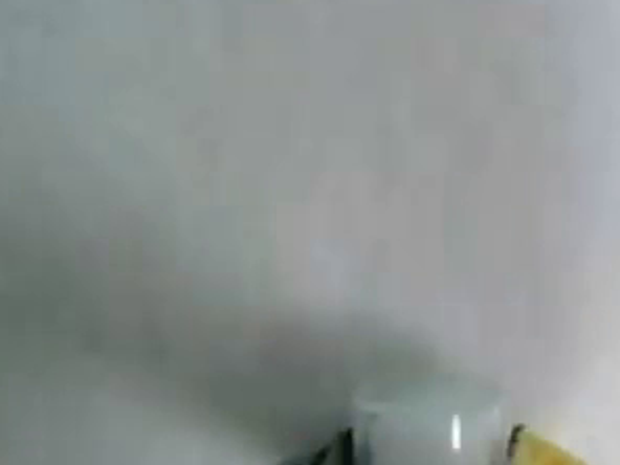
- What's the camera's distance to point (13, 210)?
A. 8 centimetres
B. 5 centimetres
C. 13 centimetres
- C. 13 centimetres
- What's the camera's distance to point (283, 250)?
A. 23 centimetres
B. 41 centimetres
C. 71 centimetres
D. 13 centimetres
- D. 13 centimetres
- What's the camera's distance to point (308, 229)?
A. 1 centimetre
B. 13 centimetres
C. 3 centimetres
D. 6 centimetres
- B. 13 centimetres
- What's the camera's distance to point (413, 187)?
A. 39 centimetres
B. 13 centimetres
C. 67 centimetres
D. 23 centimetres
- B. 13 centimetres
